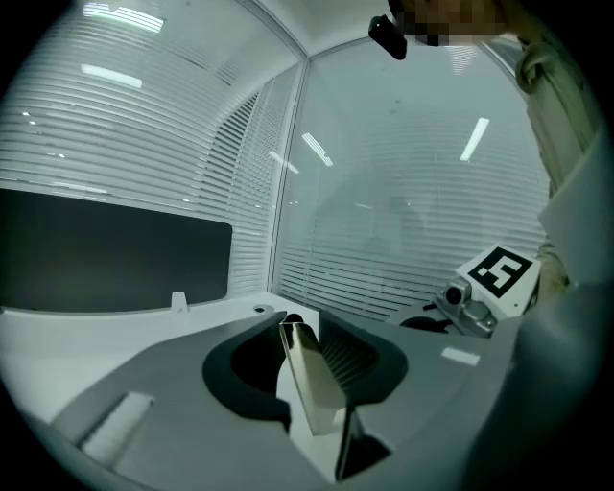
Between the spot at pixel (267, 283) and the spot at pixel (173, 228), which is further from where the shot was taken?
The spot at pixel (267, 283) is more distant.
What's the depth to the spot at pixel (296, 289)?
Estimated at 60.4 centimetres.
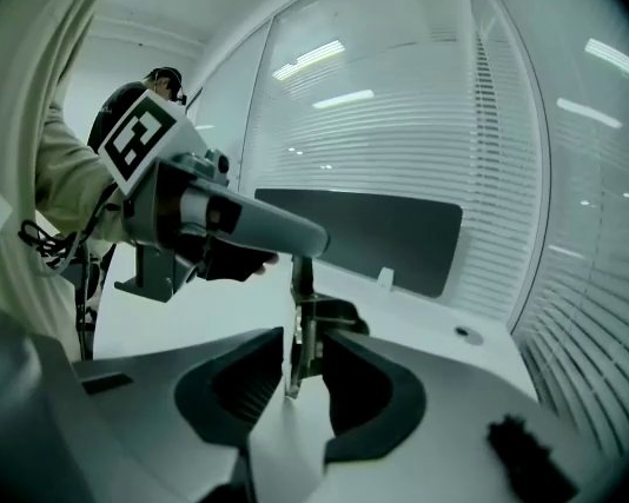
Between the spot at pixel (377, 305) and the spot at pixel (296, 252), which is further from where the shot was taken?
The spot at pixel (377, 305) is more distant.
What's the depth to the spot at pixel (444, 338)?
Estimated at 29.1 centimetres.
